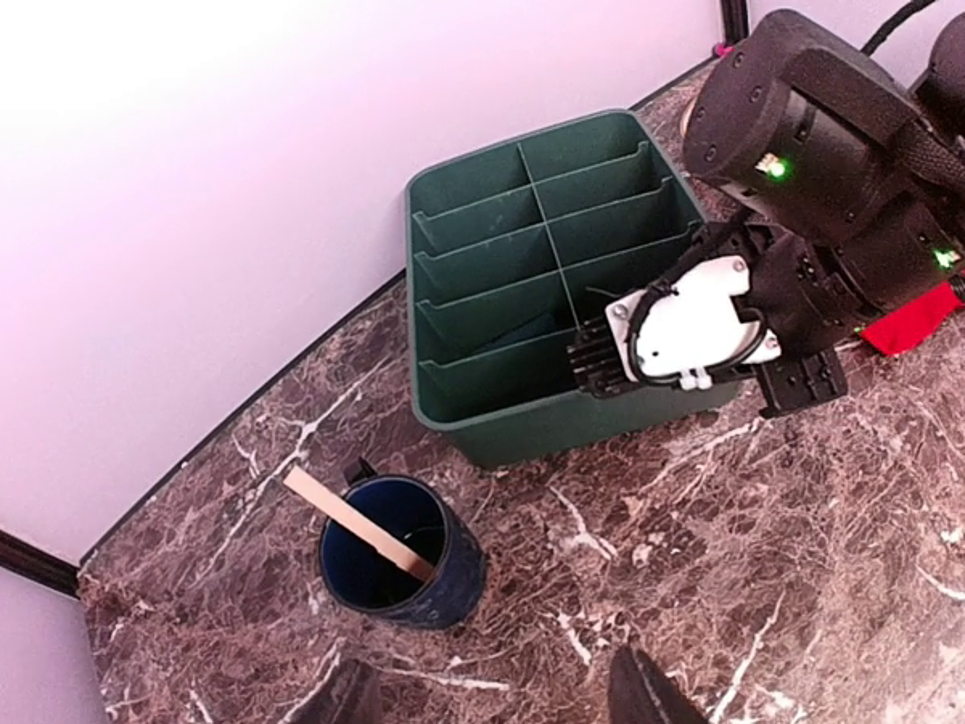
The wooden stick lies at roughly 32.8 centimetres from the camera.
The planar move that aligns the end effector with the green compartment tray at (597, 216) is 9.4 centimetres to the right and 3.7 centimetres up.
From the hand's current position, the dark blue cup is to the left.
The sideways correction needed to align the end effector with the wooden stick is 11.5 centimetres to the left.
